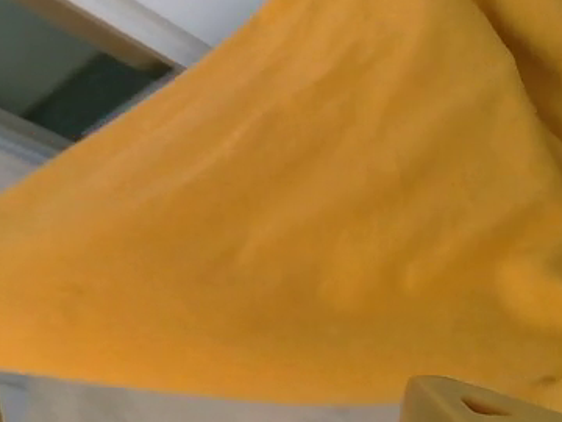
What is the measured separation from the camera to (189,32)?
823mm

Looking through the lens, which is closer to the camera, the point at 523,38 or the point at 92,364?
the point at 92,364

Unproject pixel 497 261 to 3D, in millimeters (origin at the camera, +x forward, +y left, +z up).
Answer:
(328, -107, -25)

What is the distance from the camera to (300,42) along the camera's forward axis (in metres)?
0.450

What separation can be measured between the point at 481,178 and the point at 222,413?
0.297 metres

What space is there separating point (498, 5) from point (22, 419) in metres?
0.782

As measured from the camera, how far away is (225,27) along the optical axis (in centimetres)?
80.8

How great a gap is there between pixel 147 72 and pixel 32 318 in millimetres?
661

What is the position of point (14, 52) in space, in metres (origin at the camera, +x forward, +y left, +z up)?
(3.013, 1.381, 0.824)

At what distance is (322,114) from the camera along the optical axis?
39.3cm

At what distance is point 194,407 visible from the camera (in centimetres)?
54.2

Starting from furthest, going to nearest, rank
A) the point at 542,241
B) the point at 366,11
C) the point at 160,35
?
the point at 160,35
the point at 366,11
the point at 542,241

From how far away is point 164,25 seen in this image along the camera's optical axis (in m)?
0.810

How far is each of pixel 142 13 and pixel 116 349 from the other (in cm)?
60.8

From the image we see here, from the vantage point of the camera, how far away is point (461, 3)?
38.9 centimetres

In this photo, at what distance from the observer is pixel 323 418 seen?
0.444 meters

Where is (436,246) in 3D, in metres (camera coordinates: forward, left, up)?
(0.335, -0.080, -0.018)

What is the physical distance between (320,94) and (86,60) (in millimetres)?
2959

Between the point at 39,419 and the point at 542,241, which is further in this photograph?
the point at 39,419

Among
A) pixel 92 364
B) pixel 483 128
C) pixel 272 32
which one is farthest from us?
pixel 272 32

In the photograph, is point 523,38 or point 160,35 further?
point 160,35

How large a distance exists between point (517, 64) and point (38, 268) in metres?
0.303

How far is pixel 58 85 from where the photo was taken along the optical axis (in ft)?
10.784
